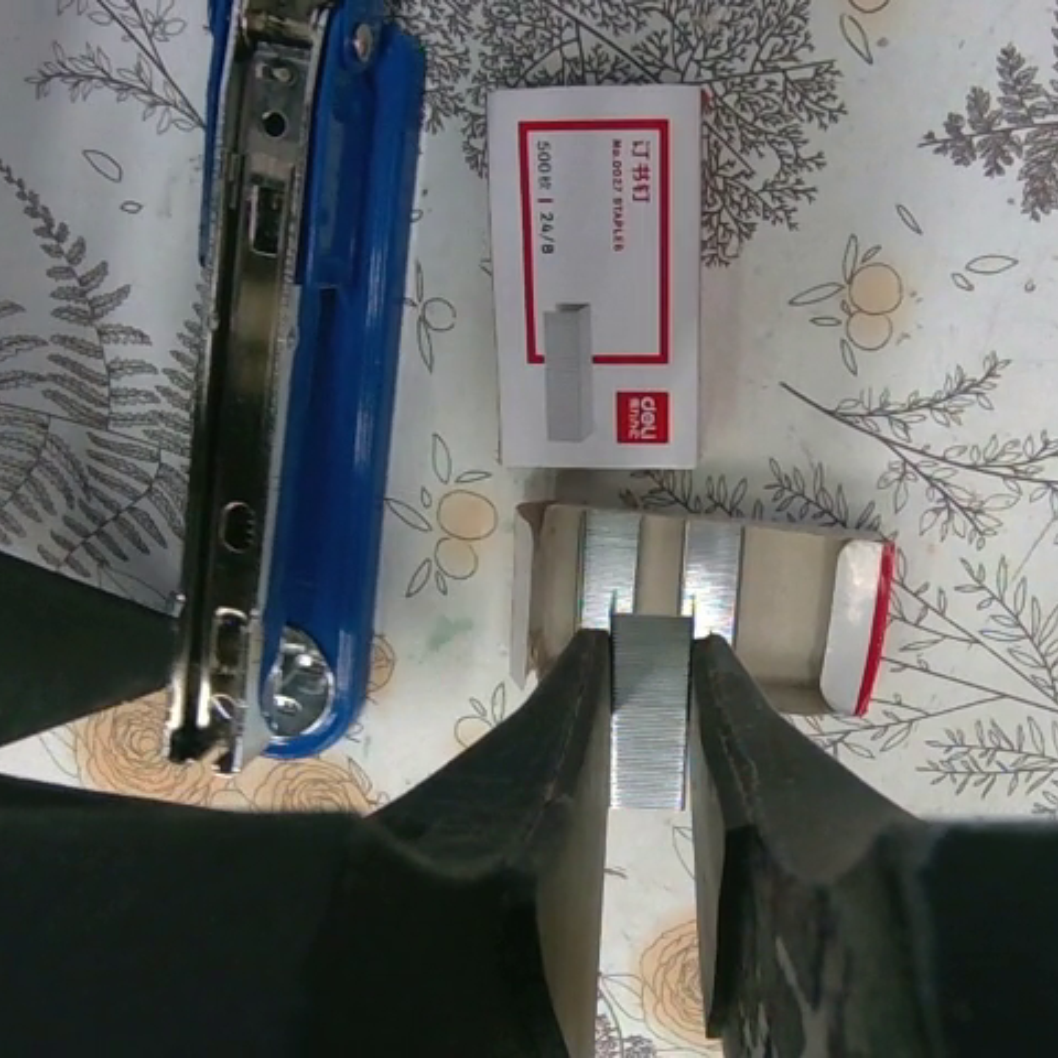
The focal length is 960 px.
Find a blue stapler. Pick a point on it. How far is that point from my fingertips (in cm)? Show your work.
Where the fingertips would meet: at (652, 657), depth ≈ 14.9 cm
Blue stapler: at (314, 100), depth ≈ 15.2 cm
Forward = object depth - fingertip depth = 15.2 - 14.9 = 0.3 cm
Right of the fingertips ≈ -5.4 cm
Down from the fingertips ≈ -8.9 cm
Straight-line distance = √(forward² + right² + down²) = √(0.3² + (-5.4)² + (-8.9)²) = 10.4 cm
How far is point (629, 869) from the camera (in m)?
0.223
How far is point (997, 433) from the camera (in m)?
0.189
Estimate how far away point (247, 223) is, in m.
0.158
